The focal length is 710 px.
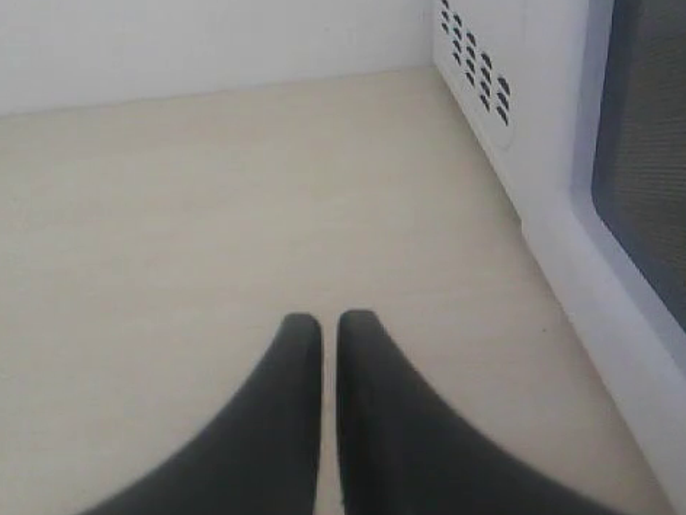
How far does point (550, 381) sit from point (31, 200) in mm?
376

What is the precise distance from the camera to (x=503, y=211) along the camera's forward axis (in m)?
0.456

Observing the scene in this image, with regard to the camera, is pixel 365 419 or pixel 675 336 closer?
pixel 365 419

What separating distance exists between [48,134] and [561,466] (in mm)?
484

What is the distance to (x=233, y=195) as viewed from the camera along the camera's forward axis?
1.633 feet

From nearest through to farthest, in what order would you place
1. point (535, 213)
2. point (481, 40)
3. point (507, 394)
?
point (507, 394) < point (535, 213) < point (481, 40)

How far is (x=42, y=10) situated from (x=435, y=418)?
594mm

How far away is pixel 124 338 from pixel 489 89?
0.878ft

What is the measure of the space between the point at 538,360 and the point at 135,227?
27.0cm

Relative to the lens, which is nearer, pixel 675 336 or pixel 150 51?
pixel 675 336

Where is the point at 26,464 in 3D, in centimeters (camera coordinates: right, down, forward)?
(-14.0, 9.1, 32.6)

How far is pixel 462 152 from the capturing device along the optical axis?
52.2cm

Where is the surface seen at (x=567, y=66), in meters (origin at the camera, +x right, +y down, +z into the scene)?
(0.105, -0.089, 0.332)

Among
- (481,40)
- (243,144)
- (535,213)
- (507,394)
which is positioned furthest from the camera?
(243,144)

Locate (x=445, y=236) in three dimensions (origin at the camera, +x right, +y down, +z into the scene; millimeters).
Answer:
(63, -13, 440)

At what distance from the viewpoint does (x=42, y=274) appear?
43.9 centimetres

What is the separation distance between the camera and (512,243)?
1.405ft

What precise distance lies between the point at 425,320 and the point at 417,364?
1.25 inches

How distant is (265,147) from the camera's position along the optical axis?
0.552m

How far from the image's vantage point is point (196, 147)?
0.560m

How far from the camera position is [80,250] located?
45.6cm

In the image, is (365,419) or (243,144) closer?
(365,419)

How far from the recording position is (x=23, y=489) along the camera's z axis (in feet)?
1.036
